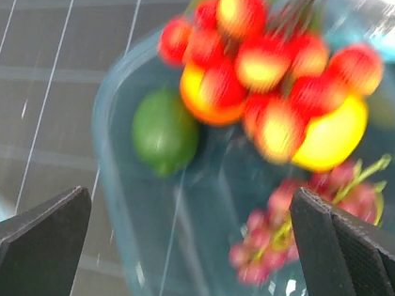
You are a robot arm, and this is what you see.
### Please report the distance between the lens and the teal tub near x=104, y=164. Roughly is fine.
336mm

### Please report the distance between the lens and the surface at x=332, y=287. Roughly is fine.
107mm

### Please report the distance between the lens and the surface at x=353, y=208. Roughly is fine.
290mm

### Please report the distance between the lens and the surface at x=366, y=166. Roughly is fine.
337mm

### Please report the distance between the lens and the surface at x=104, y=248. Roughly is fine.
399mm

### Please report the distance between the lens and the surface at x=128, y=287. Roughly is fine.
381mm

### please estimate depth for the surface at x=379, y=103
Roughly is fine.
342mm

### How far from the teal tub near x=104, y=164 is the surface at x=332, y=287? Roughly is fine.
262mm

